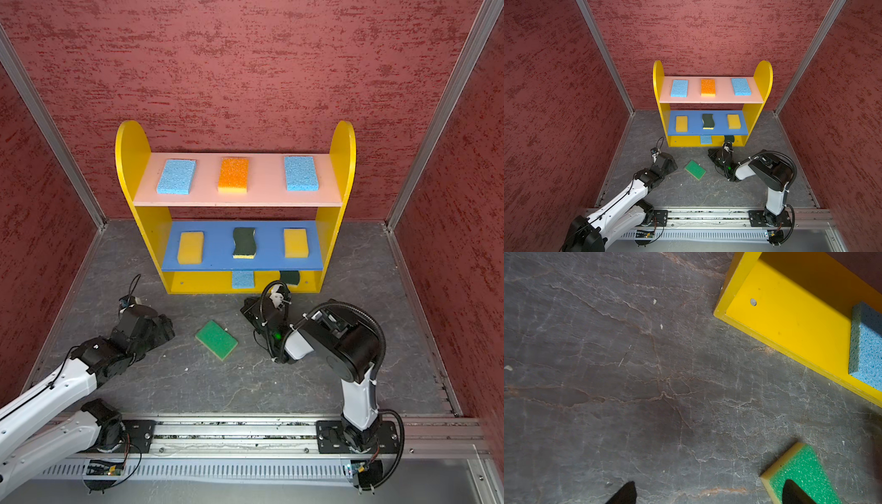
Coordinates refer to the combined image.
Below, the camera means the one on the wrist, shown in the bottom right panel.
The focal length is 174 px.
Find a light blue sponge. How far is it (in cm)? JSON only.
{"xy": [871, 350], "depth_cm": 26.0}
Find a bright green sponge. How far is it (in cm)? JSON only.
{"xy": [809, 476], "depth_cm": 19.6}
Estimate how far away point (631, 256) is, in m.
0.20
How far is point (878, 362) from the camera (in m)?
0.26
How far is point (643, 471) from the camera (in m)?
0.17
